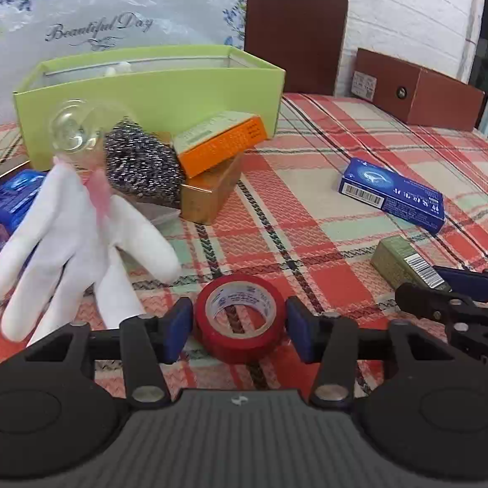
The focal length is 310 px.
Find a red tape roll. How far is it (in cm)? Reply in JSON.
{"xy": [244, 342], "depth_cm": 13.3}
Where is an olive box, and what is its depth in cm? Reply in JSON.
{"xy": [399, 258], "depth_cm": 18.5}
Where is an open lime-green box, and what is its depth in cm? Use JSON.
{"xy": [160, 91], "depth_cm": 26.2}
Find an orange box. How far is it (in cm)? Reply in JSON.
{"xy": [219, 141], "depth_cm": 20.7}
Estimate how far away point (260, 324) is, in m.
0.159
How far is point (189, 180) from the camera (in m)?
0.215
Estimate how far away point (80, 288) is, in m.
0.147
